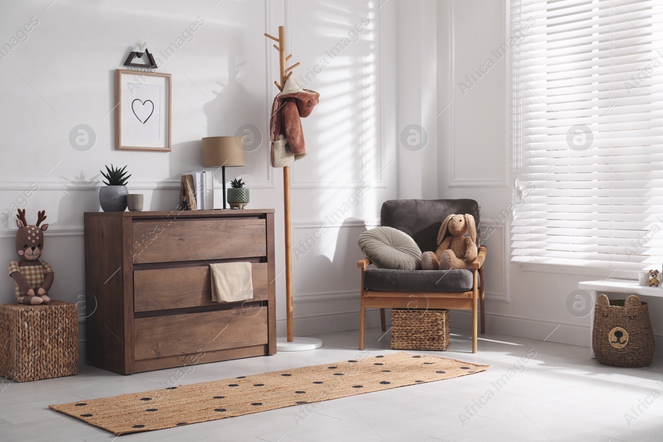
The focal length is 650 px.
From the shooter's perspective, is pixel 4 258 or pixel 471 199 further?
pixel 471 199

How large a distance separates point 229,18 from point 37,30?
1.19 meters

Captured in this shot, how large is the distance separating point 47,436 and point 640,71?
3582mm

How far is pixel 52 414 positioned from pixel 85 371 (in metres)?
0.81

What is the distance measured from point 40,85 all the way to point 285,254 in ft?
5.89

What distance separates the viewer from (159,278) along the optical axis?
3.45 m

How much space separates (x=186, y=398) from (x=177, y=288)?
2.54ft

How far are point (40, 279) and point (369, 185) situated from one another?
2.42 m

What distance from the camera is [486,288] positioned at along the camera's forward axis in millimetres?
4621

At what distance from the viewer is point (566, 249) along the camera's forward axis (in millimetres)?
4133

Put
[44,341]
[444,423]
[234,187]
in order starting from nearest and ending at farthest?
1. [444,423]
2. [44,341]
3. [234,187]

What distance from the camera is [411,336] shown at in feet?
13.2

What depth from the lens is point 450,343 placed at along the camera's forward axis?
4.22m

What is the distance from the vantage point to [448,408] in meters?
2.73

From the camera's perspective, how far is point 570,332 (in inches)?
162

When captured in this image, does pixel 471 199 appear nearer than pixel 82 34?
No

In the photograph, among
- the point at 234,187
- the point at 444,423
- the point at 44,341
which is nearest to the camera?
the point at 444,423

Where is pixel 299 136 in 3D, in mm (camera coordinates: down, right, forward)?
(-534, -204, 4105)

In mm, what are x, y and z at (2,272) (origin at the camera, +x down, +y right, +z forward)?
(276, -1757, 3449)

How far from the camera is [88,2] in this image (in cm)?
367

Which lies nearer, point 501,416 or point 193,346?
point 501,416

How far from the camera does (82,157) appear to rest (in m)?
3.66

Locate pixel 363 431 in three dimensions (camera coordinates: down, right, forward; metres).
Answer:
(0.80, 0.12, 2.45)
